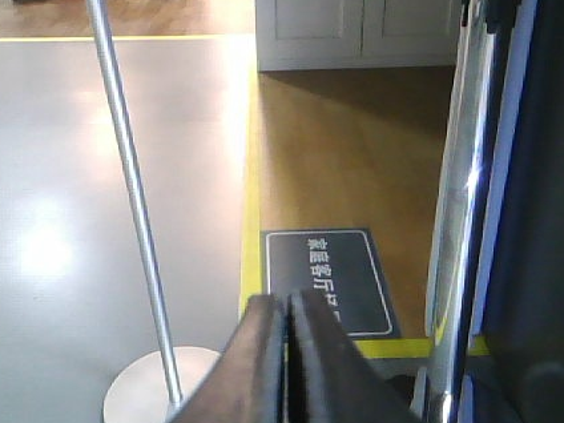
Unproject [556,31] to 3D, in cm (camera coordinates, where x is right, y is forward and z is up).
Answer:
(40.0, 94.5, 26.3)

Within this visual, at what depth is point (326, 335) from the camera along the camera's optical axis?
0.10 meters

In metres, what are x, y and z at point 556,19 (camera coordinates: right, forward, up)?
(0.399, 0.940, 0.279)

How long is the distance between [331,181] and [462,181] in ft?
3.69

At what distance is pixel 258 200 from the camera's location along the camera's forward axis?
1969mm

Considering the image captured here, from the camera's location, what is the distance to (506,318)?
1.24m

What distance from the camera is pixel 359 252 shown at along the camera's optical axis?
5.664ft

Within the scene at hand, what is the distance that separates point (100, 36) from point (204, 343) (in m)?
0.77

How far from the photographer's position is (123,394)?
1280mm

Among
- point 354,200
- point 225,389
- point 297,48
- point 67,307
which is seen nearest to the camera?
point 225,389

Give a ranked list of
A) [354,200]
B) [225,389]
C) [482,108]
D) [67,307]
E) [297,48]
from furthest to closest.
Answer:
[297,48] > [354,200] > [67,307] > [482,108] > [225,389]

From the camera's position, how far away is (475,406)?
1249mm

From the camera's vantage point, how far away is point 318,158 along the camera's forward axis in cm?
219.8

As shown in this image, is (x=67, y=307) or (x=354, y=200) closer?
(x=67, y=307)

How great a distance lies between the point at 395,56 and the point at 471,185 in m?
2.18

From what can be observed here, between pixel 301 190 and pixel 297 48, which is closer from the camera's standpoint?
pixel 301 190

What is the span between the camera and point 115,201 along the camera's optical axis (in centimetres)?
198.6

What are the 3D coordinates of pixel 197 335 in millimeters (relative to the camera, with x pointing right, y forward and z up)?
(-186, 1469, -274)

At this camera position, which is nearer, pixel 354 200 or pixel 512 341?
pixel 512 341

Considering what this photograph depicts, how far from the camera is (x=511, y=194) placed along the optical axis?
3.713 ft

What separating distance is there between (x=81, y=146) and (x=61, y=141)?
96mm

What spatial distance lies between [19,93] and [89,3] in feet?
7.07

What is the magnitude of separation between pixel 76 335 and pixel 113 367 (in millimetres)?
147
